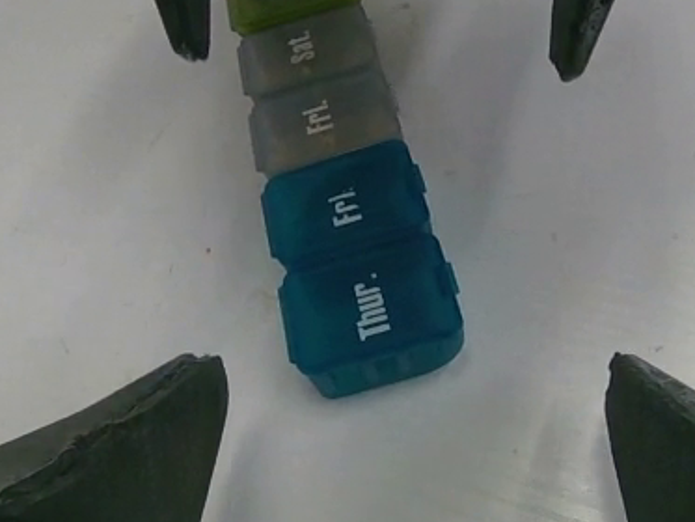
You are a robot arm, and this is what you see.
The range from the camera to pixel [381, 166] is 18.5 cm.
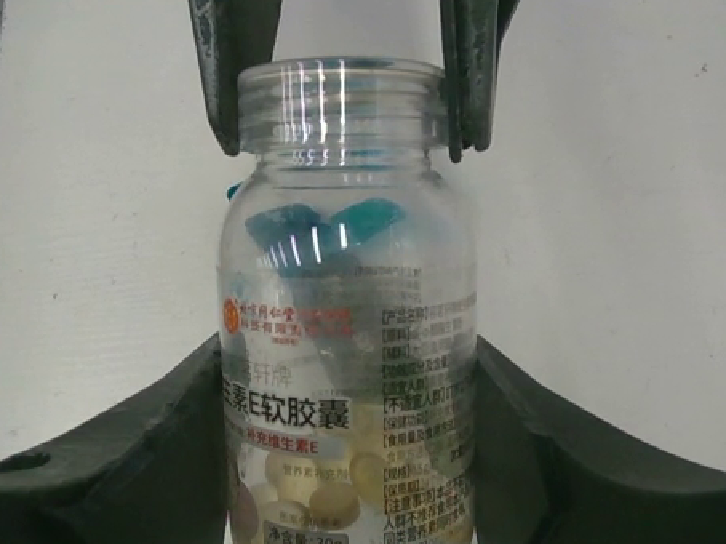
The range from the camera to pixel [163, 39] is 36.2 cm.
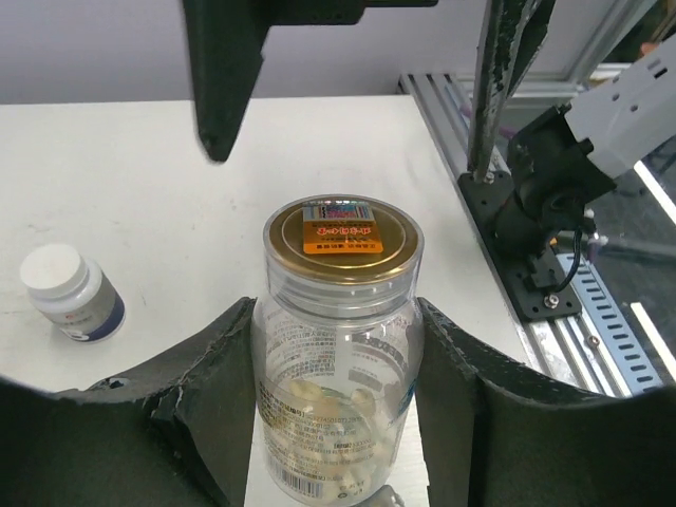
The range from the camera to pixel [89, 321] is 32.0 cm.
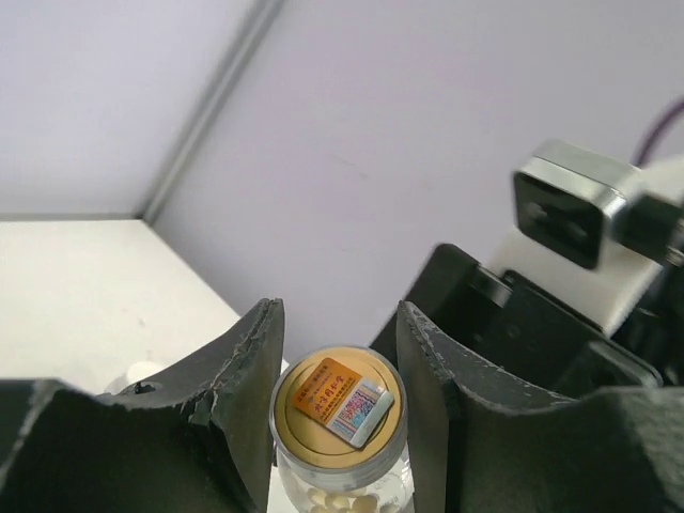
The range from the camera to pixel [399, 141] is 60.0 cm.
